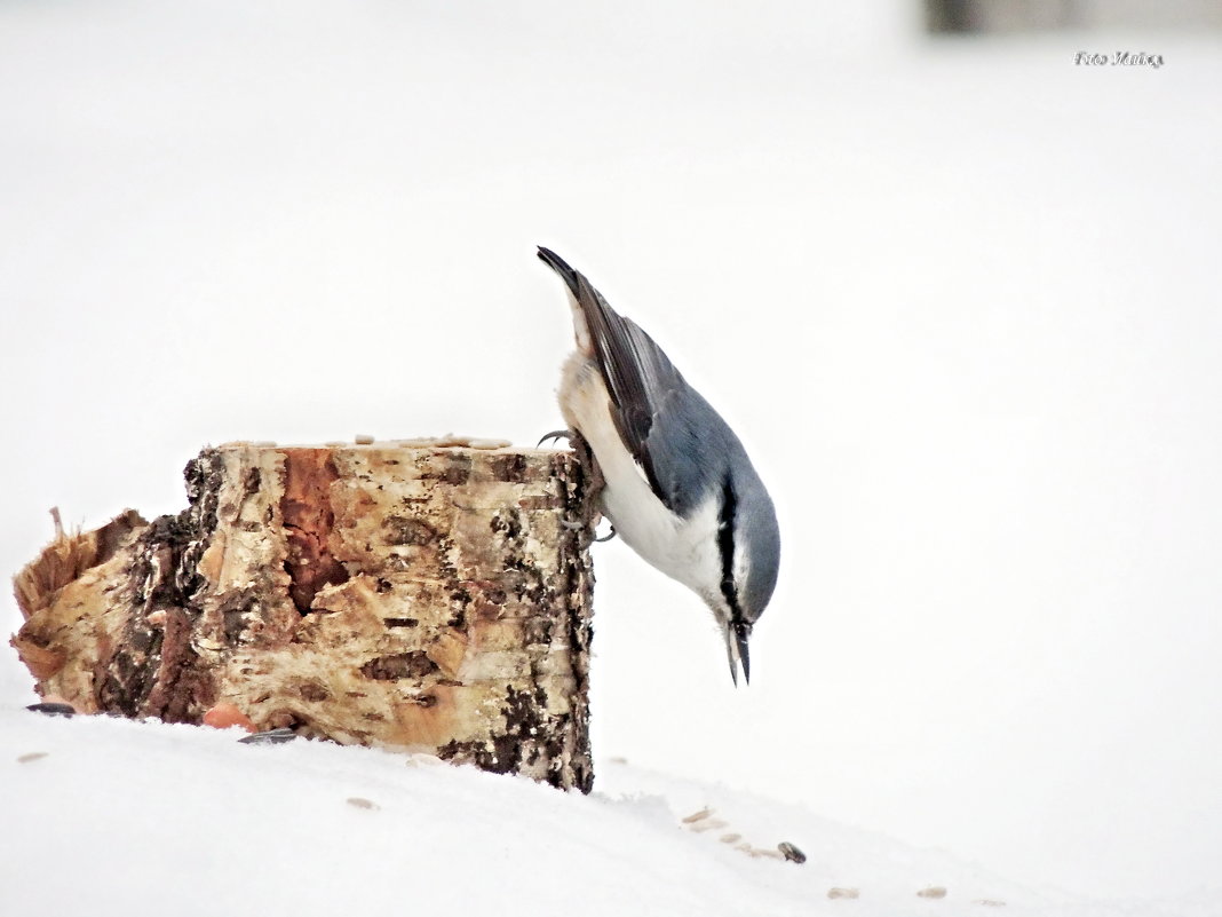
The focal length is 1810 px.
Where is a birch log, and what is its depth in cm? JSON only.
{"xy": [340, 600], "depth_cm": 45.9}
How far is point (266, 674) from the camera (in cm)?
45.9
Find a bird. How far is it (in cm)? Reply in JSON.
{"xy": [667, 466], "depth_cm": 53.3}
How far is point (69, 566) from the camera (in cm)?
48.5
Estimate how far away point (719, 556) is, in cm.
52.3
